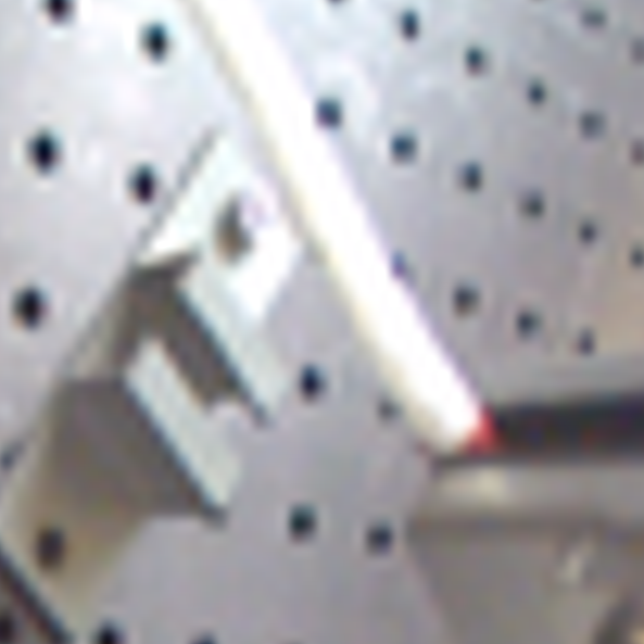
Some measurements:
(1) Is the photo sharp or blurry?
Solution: Blurry.
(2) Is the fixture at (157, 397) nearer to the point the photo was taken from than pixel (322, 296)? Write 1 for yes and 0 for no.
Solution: 1
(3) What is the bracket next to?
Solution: The bracket is next to a long, bright white bar.
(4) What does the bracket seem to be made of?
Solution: The bracket seems to be made of metal.
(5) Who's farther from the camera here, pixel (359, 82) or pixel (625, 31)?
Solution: Pixel (625, 31)
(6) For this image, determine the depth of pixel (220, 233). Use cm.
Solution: ~28.8 cm
